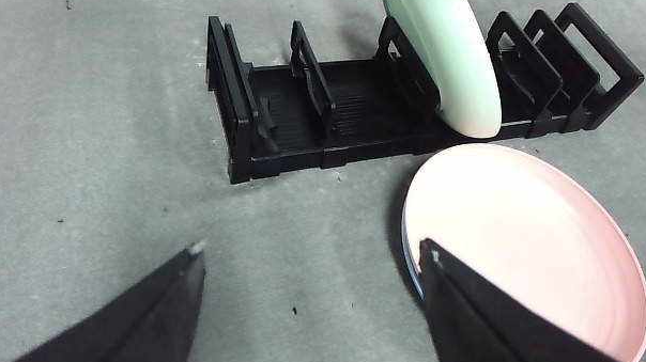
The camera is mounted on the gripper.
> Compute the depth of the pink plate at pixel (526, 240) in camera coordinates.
0.412 m.
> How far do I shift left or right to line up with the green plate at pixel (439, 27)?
0.086 m to the right.
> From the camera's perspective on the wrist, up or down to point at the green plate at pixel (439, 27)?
Up.
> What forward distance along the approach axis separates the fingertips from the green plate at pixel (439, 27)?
0.242 m.
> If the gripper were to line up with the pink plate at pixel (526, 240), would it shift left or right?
Right.
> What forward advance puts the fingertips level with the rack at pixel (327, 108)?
0.265 m.
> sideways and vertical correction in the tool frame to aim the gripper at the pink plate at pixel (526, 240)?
0.178 m to the right and 0.154 m down.
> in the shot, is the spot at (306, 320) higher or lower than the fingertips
Lower.
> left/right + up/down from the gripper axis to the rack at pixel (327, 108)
0.010 m to the right and 0.041 m down.
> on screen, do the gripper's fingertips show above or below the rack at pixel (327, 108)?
Below.
